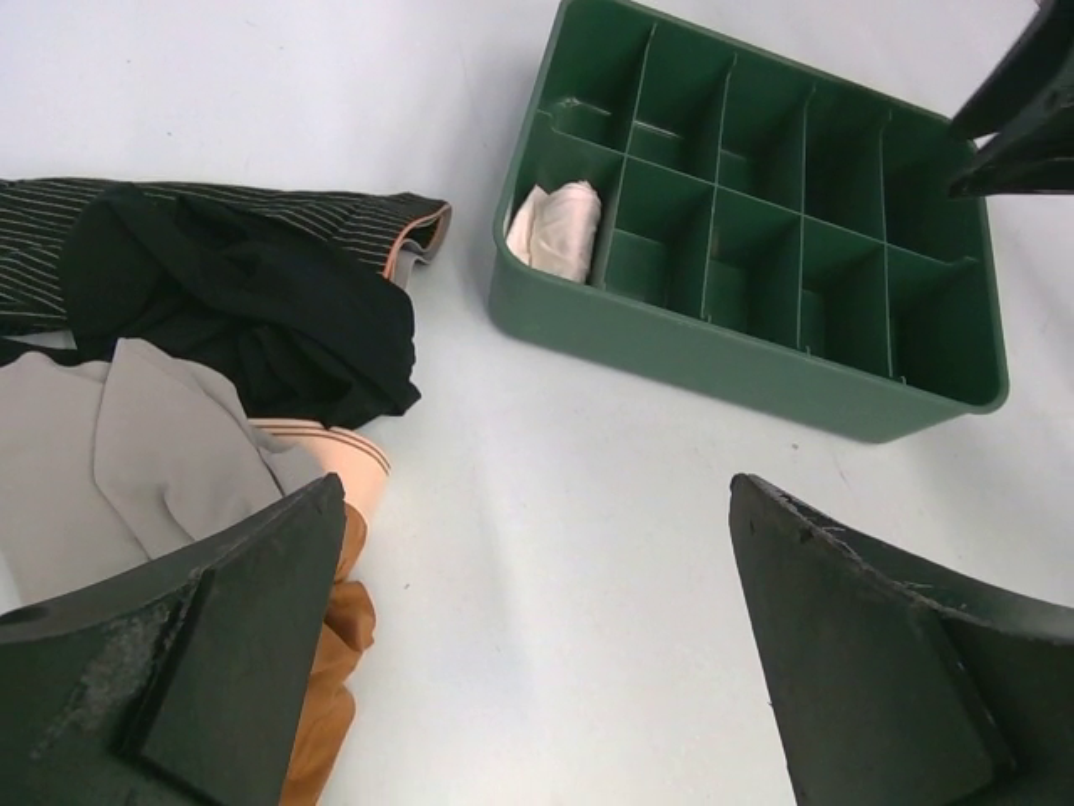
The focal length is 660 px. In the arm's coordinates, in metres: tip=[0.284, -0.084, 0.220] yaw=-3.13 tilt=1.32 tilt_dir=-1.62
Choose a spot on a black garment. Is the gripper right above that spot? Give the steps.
Black garment: pixel (237, 293)
Going straight down, the gripper lands at: (453, 611)
Offset right in the image ≈ -0.116 m
Offset up in the image ≈ 0.138 m
Image right, in the arm's axes = (cos(yaw), sin(yaw)) = (cos(-3.13), sin(-3.13)) = (-1.000, -0.012)
Image up, in the arm's axes = (-sin(yaw), cos(yaw)) = (0.012, -1.000)
Move = offset right * image right + offset up * image up = -0.116 * (-1.000, -0.012) + 0.138 * (0.012, -1.000) = (0.118, -0.137) m
Goal = tip + move = (0.284, -0.084) + (0.118, -0.137) = (0.402, -0.221) m
Length of the move = sqrt(0.118^2 + (-0.137)^2) = 0.181 m
Lined up (within 0.02 m)? 0.181 >= 0.02, so no
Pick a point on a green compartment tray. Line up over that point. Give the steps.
Green compartment tray: pixel (792, 269)
Going straight down, the gripper lands at: (453, 611)
Offset right in the image ≈ 0.197 m
Offset up in the image ≈ 0.203 m
Image right, in the arm's axes = (cos(yaw), sin(yaw)) = (cos(-3.13), sin(-3.13)) = (-1.000, -0.012)
Image up, in the arm's axes = (-sin(yaw), cos(yaw)) = (0.012, -1.000)
Move = offset right * image right + offset up * image up = 0.197 * (-1.000, -0.012) + 0.203 * (0.012, -1.000) = (-0.195, -0.205) m
Goal = tip + move = (0.284, -0.084) + (-0.195, -0.205) = (0.089, -0.289) m
Length of the move = sqrt((-0.195)^2 + (-0.205)^2) = 0.283 m
Lined up before moving (within 0.02 m)? 0.283 >= 0.02, so no
